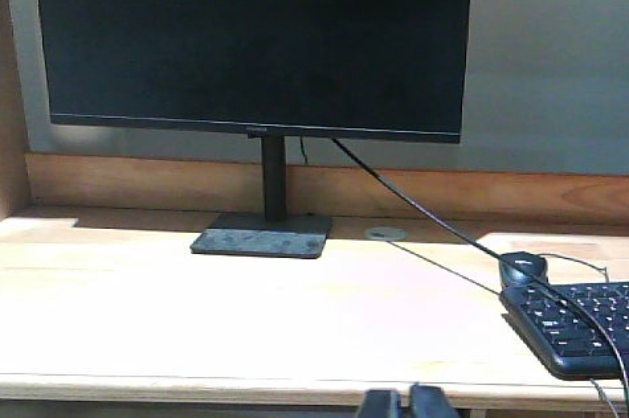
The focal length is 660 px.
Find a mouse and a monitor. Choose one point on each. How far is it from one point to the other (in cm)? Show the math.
Mouse: pixel (523, 270), depth ≈ 80.5 cm
Monitor: pixel (253, 54), depth ≈ 83.8 cm
Offset across the image ≈ 43.5 cm
Depth offset = 83.8 - 80.5 = 3.3 cm
Distance = sqrt(offset across the image^2 + depth offset^2) = sqrt(43.5^2 + 3.3^2) = 43.6 cm
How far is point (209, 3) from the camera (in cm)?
81.4
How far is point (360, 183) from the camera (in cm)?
105.9
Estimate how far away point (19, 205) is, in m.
1.004
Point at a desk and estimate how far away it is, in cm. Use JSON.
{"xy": [248, 319], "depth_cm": 69.8}
